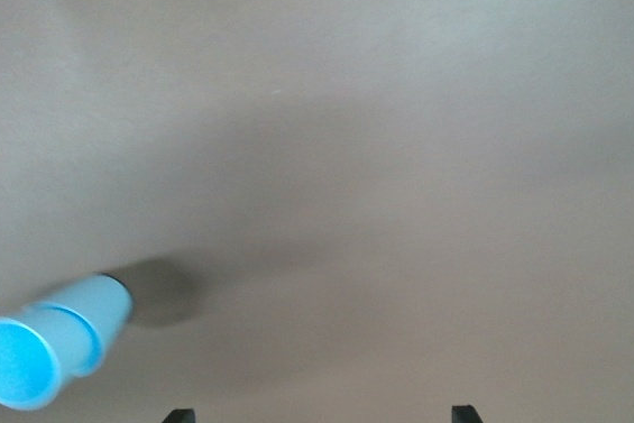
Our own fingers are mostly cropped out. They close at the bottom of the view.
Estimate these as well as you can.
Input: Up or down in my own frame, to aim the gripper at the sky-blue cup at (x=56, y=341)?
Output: It's down.
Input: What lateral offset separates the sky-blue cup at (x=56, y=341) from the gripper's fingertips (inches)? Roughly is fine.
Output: Looks like 8 inches left.
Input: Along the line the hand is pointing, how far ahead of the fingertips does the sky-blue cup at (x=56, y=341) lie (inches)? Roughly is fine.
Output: Approx. 6 inches.
